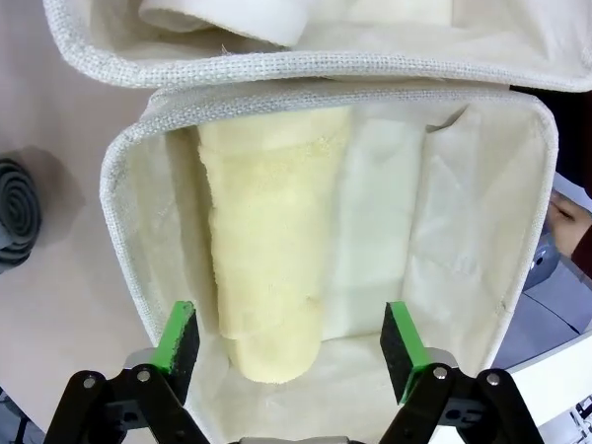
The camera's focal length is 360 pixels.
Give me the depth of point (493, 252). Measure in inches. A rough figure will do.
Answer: 9 in.
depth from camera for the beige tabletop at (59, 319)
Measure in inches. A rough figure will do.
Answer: 11 in.
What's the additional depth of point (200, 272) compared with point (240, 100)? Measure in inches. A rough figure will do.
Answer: 5 in.
